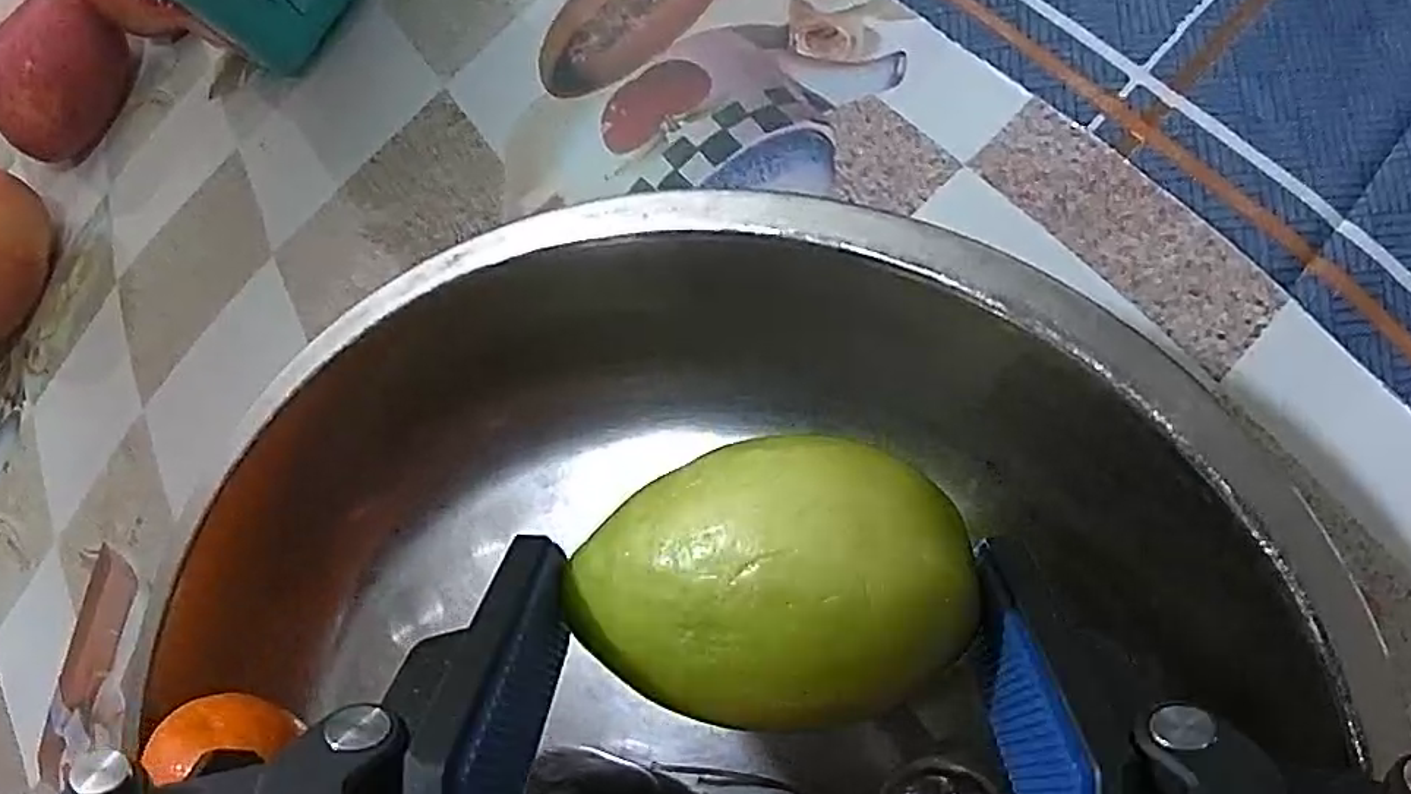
Operator: Trimming the image upward from its lower edge, which of the tangerine at pixel x=221, y=724 or the large green fruit at pixel x=782, y=577 is the last to be trimmed off?
Robot: the large green fruit
Operator: Supposing the image were spun a quarter turn four times, would the tangerine at pixel x=221, y=724 lie to the right or left of the large green fruit at pixel x=782, y=577?
Robot: left
Operator: Would denying that the large green fruit at pixel x=782, y=577 is to the right of the tangerine at pixel x=221, y=724 be a mistake?
Robot: yes
Operator: With y measured downward from the top of the image, whose center has the higher y number, the tangerine at pixel x=221, y=724 or the large green fruit at pixel x=782, y=577?
Robot: the tangerine
